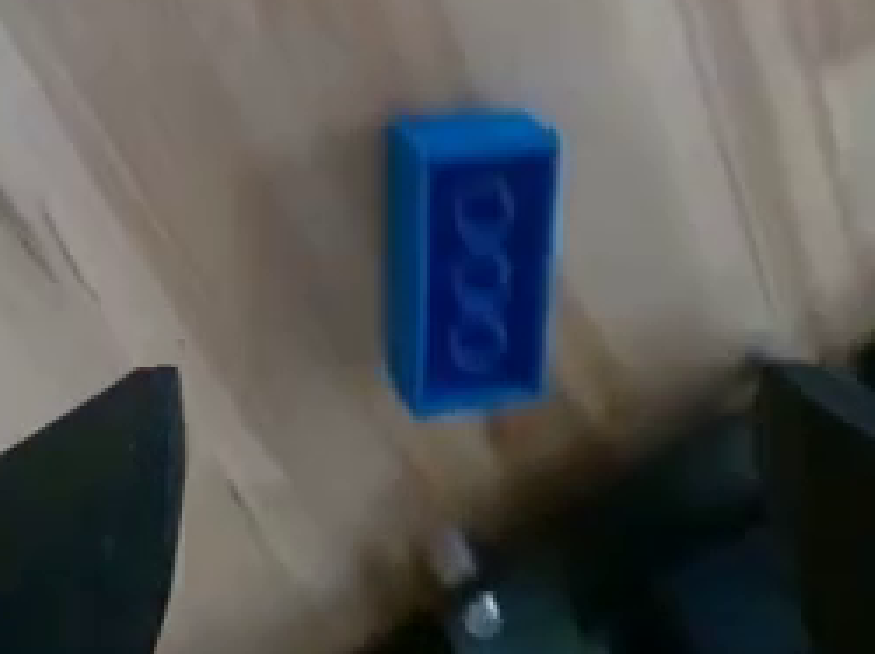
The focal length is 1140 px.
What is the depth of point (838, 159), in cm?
30.3
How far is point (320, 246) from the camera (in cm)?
26.2
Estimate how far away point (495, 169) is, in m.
0.242
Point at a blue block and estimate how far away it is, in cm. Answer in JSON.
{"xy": [470, 257], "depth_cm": 24.9}
